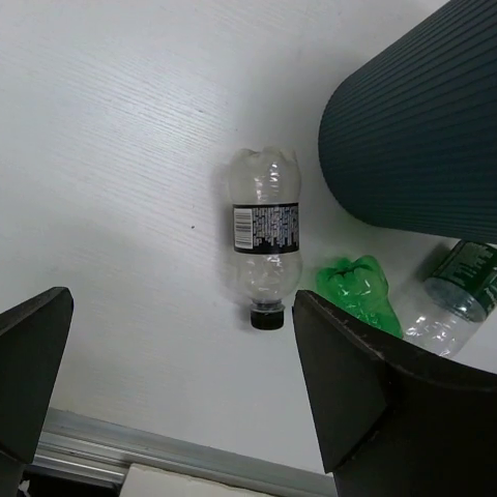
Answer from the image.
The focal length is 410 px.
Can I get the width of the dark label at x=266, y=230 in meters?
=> 0.053 metres
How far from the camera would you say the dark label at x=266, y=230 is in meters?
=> 0.326 metres
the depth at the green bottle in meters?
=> 0.354 metres
